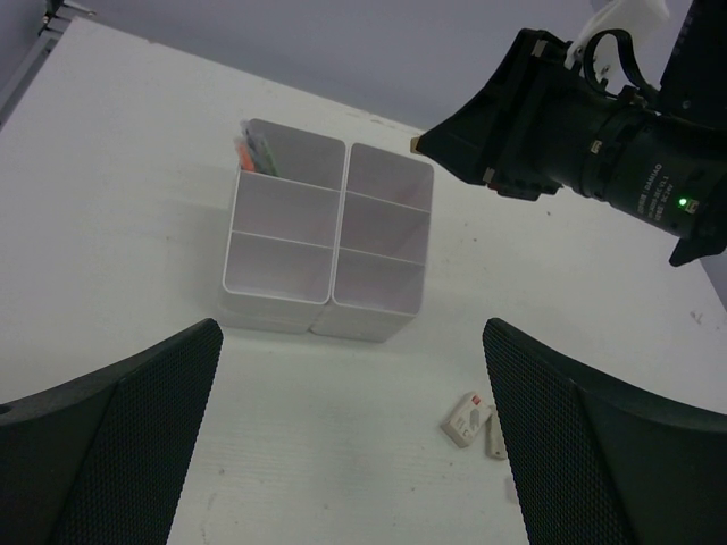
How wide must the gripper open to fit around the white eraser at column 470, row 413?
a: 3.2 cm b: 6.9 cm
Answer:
a
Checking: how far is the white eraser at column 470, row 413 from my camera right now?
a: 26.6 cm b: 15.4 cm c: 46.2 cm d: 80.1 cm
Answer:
c
